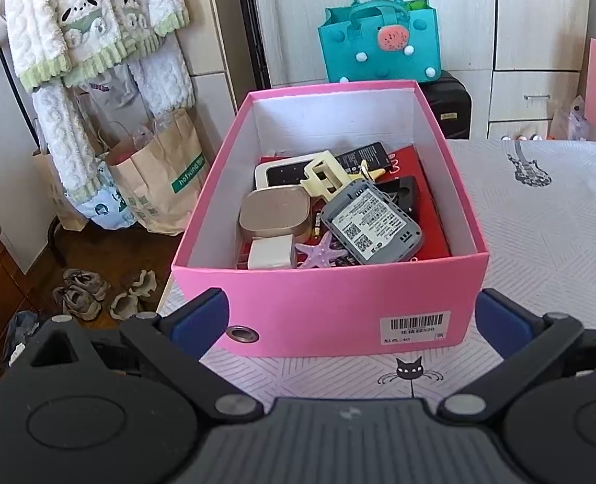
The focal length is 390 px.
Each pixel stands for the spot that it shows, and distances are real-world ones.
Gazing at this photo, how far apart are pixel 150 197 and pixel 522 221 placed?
106.0 cm

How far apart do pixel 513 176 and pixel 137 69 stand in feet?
3.867

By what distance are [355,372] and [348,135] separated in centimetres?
30.3

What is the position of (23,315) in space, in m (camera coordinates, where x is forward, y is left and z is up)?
(0.864, 0.762, -0.222)

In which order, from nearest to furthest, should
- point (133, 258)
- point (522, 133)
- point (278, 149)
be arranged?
point (278, 149)
point (522, 133)
point (133, 258)

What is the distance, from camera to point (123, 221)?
131.3 centimetres

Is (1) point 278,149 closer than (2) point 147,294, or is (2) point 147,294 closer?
(1) point 278,149

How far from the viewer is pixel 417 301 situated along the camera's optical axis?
0.248 m

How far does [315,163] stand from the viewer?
0.427m

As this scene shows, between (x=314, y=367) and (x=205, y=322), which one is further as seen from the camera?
(x=314, y=367)

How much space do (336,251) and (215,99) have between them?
3.761ft

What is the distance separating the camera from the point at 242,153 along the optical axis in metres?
0.427

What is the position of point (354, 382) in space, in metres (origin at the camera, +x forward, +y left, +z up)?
(0.287, -0.041, -0.110)

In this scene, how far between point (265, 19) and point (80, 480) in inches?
46.73

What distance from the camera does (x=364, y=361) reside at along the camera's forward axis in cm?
30.0

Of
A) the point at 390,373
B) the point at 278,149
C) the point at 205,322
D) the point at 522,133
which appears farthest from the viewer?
the point at 522,133

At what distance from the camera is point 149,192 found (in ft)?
3.755

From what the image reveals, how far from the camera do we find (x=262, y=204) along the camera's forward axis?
0.414 m

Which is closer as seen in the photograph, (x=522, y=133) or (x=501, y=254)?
(x=501, y=254)

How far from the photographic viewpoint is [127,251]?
1.505 m

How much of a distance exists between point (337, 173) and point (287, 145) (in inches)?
4.36

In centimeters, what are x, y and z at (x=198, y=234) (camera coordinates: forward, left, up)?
(30.0, 7.8, 0.5)

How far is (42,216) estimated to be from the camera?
1.403m
